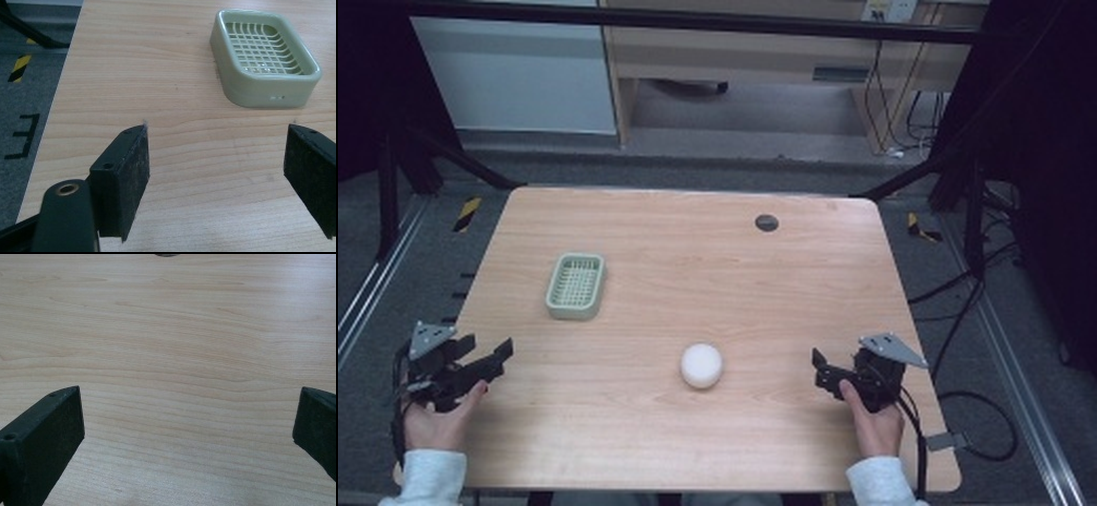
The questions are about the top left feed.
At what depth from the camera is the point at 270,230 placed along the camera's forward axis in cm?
14.5

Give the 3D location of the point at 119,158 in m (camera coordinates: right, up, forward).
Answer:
(-0.015, -0.010, 0.076)

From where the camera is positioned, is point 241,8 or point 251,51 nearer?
point 251,51

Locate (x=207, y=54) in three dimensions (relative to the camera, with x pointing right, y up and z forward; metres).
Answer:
(0.045, 0.080, 0.262)

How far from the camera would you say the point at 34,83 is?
129.0 cm

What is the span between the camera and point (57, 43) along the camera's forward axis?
4.843ft

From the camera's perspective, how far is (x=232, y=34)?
0.849ft

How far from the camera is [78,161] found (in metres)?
0.175

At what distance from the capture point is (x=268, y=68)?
22.5cm

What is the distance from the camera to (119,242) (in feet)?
0.464

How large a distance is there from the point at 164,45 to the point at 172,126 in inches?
4.52

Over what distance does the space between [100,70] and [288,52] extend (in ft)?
0.636

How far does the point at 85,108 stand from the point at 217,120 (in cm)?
11.1

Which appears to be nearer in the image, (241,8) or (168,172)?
(168,172)

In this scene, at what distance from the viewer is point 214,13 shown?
0.321m

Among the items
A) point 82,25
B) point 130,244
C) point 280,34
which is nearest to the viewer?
point 130,244

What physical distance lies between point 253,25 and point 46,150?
0.809ft

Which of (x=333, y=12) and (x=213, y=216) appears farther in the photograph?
(x=333, y=12)

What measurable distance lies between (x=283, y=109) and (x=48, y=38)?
1.552 m

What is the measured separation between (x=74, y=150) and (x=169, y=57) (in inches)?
5.38

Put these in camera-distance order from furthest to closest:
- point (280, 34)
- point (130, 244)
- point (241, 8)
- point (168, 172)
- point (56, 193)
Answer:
point (241, 8)
point (280, 34)
point (168, 172)
point (130, 244)
point (56, 193)

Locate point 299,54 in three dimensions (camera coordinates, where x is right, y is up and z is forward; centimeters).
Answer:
(13.2, 7.3, 22.5)

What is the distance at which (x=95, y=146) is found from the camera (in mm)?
182
